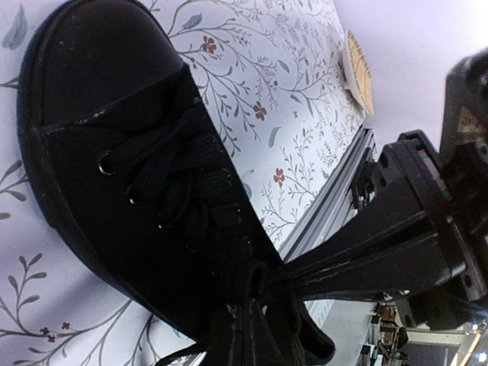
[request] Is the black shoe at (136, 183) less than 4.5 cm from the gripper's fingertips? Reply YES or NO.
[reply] NO
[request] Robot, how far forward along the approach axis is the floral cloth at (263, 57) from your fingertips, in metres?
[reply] Roughly 0.200 m ahead of the tips.
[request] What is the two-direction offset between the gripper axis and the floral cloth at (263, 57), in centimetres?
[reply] Move the gripper 2.0 cm right and 9.4 cm up.
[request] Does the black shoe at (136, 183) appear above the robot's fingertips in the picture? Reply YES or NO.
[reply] YES.
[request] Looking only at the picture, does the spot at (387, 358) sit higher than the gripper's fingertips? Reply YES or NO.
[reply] NO.
